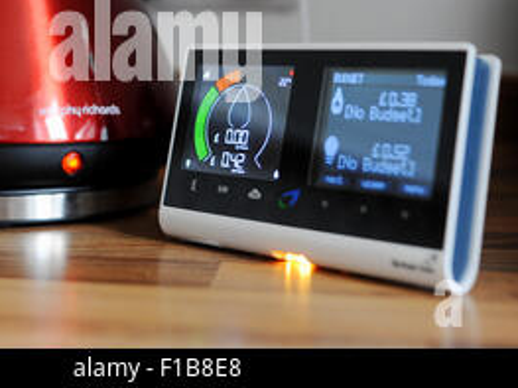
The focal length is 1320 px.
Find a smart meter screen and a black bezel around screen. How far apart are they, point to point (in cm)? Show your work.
Smart meter screen: at (379, 130), depth: about 63.0 cm
Black bezel around screen: at (302, 148), depth: about 65.3 cm
Gap across the image: about 3.6 cm
Depth gap = 65.3 - 63.0 = 2.3 cm
Straight-line distance = sqrt(gap across the image^2 + depth gap^2) = sqrt(3.6^2 + 2.3^2) = 4.3 cm
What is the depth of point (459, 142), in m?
0.60
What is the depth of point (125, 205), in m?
0.76
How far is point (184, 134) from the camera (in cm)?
70.4
